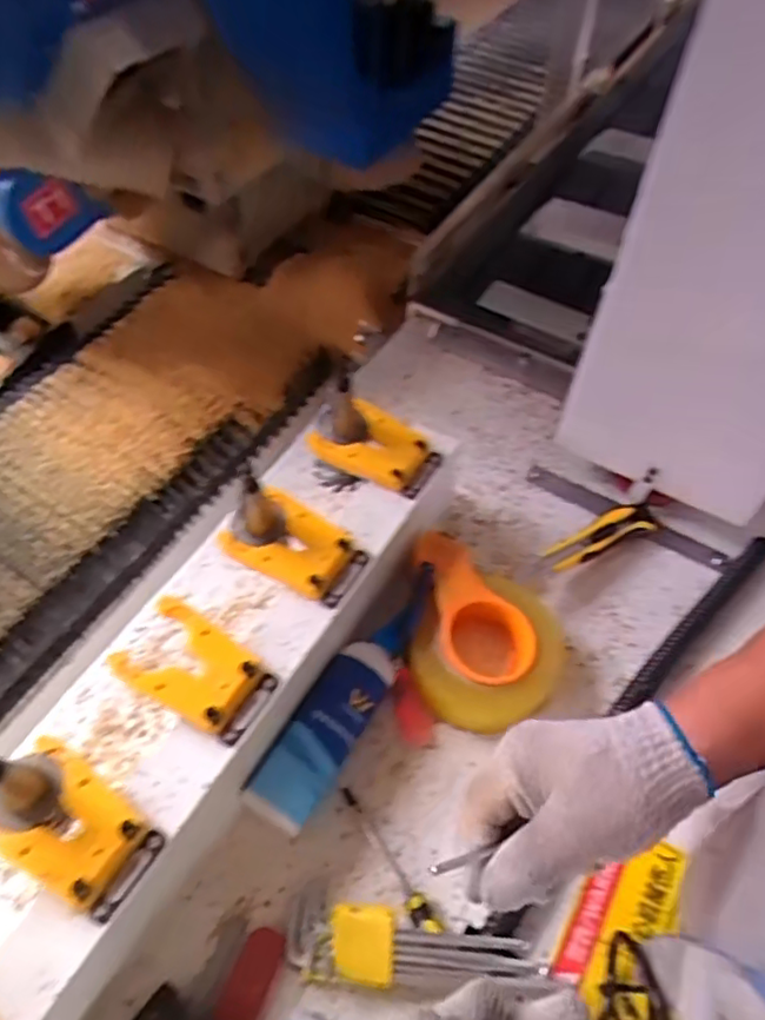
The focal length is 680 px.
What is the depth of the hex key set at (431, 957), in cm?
48.7
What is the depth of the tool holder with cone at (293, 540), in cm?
54.7
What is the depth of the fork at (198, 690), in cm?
50.1
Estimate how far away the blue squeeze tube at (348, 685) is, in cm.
57.8
